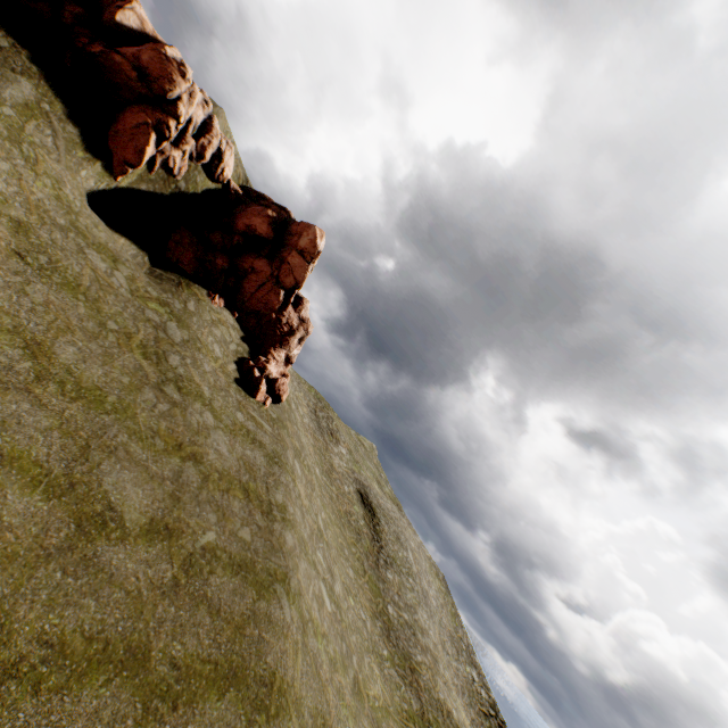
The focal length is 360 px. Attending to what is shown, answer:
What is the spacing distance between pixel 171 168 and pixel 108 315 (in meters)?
10.7

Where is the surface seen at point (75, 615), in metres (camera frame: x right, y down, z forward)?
(-6.39, 5.59, 8.07)

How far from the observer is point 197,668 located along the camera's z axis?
9422 millimetres

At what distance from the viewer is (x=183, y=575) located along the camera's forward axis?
10.7m

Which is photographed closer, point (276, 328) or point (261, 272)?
point (261, 272)

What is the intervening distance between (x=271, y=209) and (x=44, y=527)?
22431 mm

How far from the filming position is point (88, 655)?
25.7 feet

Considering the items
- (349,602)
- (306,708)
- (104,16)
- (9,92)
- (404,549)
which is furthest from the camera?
(404,549)

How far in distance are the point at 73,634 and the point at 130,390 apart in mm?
7300

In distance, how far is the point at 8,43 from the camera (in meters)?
13.8

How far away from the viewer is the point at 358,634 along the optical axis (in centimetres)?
2177

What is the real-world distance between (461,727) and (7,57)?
41.9 meters

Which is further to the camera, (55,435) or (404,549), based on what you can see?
(404,549)

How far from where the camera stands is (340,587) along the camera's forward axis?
22.3 metres

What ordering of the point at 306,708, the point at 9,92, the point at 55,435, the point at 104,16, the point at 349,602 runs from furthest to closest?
the point at 349,602 > the point at 104,16 > the point at 9,92 > the point at 306,708 > the point at 55,435

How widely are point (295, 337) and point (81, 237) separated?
13216 millimetres

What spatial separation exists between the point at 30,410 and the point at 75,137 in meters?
12.8

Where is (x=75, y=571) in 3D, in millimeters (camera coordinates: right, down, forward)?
(-6777, 4879, 8555)

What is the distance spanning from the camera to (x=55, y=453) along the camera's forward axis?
9.65m

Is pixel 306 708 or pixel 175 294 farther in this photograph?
pixel 175 294

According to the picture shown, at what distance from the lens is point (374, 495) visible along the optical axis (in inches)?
1715

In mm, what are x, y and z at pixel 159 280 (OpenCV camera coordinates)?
(-10281, -4210, 18328)

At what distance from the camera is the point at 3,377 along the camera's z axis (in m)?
9.48
